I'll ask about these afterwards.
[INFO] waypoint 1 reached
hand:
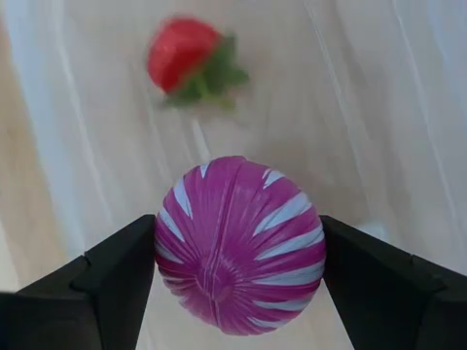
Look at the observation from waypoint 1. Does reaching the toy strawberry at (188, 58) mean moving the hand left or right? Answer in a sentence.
In the photo, the toy strawberry at (188, 58) is found to the left of the gripper.
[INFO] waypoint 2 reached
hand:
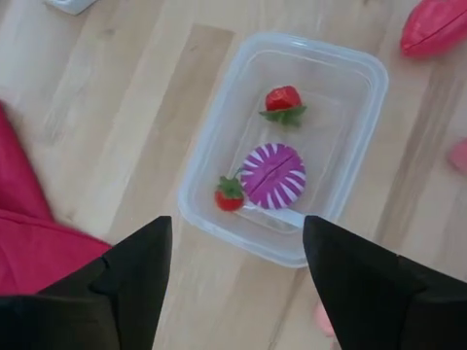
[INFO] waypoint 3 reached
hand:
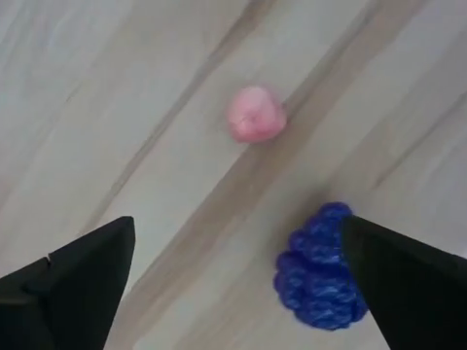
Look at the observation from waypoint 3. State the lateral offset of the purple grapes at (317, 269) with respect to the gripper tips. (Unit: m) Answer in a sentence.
Taken left-right from the claw, the purple grapes at (317, 269) are located 0.041 m to the right.
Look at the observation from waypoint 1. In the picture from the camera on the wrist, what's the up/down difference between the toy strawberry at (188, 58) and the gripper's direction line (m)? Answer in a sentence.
In the eye-in-hand camera, the up/down gap between the gripper's aim and the toy strawberry at (188, 58) is 0.057 m up.
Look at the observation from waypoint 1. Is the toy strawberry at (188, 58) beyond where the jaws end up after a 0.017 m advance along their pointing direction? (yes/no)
yes
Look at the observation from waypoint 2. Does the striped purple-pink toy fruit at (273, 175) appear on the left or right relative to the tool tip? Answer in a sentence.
Relative to the end effector, the striped purple-pink toy fruit at (273, 175) falls on the right.
